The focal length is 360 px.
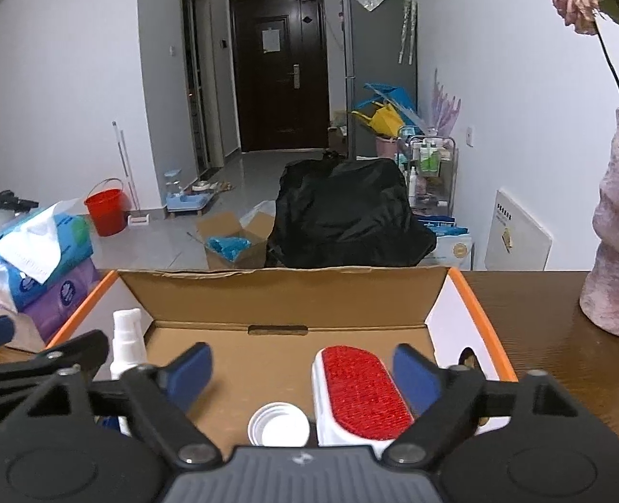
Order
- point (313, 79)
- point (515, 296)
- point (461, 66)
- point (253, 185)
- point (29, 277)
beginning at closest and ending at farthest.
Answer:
point (29, 277) → point (515, 296) → point (461, 66) → point (253, 185) → point (313, 79)

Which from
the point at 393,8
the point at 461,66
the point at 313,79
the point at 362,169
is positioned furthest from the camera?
the point at 313,79

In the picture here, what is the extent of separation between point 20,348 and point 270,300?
1.011 feet

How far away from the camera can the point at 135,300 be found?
330mm

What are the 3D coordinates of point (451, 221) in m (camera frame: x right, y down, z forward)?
(0.729, -0.159, 1.731)

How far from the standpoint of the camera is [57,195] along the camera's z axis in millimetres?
2520

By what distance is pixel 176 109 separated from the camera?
278.2 cm

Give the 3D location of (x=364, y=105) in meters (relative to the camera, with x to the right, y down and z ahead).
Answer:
(0.379, -1.010, 2.303)

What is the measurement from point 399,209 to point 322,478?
4.291 feet

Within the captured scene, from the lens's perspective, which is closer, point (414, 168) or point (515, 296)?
point (515, 296)

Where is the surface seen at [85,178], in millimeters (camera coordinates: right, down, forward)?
(-1820, -615, 2457)

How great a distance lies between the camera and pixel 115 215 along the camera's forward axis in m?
2.465

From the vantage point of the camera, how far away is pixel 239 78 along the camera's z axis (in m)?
4.112

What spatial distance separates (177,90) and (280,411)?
3168mm

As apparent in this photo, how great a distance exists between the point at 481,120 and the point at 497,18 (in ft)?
1.521

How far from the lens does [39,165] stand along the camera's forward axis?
7.838 feet

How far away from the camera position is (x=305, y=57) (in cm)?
395.7

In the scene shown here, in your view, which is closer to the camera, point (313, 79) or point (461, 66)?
point (461, 66)

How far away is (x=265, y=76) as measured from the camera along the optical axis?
409.1 centimetres

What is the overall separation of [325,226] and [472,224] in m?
0.699

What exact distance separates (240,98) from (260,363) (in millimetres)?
4514

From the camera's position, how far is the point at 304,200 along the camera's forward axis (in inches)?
52.88

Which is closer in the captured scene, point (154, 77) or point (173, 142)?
point (154, 77)
